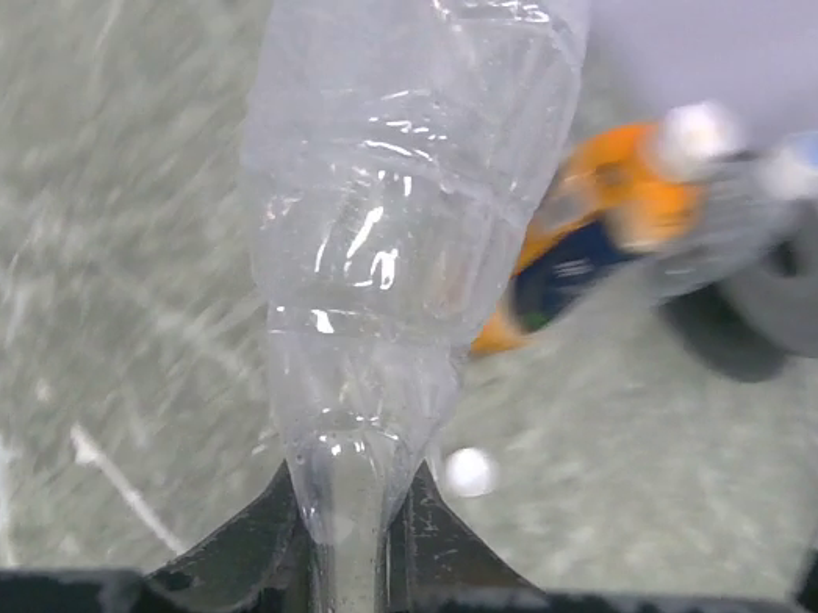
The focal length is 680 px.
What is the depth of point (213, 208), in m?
0.425
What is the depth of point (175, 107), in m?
0.436
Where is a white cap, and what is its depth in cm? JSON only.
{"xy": [696, 141], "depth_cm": 29.3}
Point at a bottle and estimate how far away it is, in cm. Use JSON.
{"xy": [618, 204], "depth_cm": 32.9}
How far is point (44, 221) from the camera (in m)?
0.378
